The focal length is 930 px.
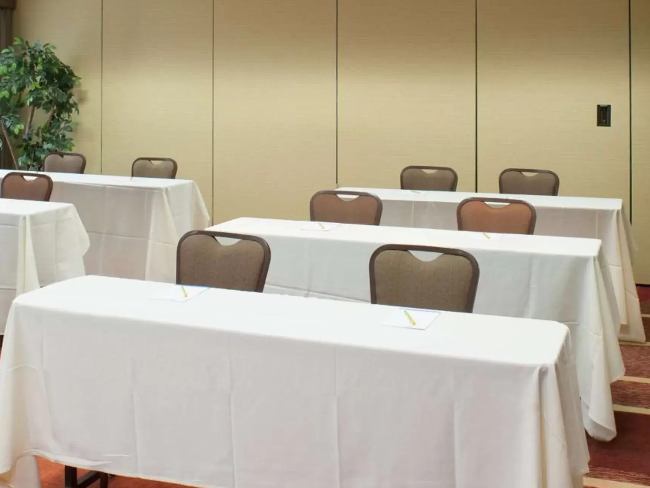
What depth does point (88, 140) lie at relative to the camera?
9.52 metres

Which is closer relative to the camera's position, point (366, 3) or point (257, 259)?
point (257, 259)

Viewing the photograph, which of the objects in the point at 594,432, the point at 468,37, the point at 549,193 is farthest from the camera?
the point at 468,37

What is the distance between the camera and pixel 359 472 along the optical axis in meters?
2.77

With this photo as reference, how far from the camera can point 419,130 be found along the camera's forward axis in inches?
324

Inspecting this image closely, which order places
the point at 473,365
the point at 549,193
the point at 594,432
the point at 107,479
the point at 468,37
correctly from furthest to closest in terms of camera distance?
the point at 468,37
the point at 549,193
the point at 594,432
the point at 107,479
the point at 473,365

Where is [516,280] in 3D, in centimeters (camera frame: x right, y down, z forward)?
(88, 17, 432)

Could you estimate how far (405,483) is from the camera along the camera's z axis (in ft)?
8.91

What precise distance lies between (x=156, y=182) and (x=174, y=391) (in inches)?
158

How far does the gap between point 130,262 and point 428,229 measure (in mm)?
2511

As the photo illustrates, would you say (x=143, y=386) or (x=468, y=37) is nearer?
(x=143, y=386)

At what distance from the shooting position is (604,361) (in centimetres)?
401

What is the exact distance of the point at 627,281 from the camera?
571 cm

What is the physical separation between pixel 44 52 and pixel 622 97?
17.5 feet

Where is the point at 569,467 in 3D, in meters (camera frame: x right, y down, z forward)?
(0.66, 0.60, 2.57)

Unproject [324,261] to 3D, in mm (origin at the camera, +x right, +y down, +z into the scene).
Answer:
(-4, 88, 4635)

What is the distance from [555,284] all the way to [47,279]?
299cm

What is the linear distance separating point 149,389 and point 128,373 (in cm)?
9

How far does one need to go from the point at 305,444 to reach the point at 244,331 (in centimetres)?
38

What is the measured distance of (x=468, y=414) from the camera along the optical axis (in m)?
2.61

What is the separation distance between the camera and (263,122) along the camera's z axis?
8783mm

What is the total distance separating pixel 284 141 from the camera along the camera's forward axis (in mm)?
8717

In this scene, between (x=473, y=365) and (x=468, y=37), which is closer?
(x=473, y=365)
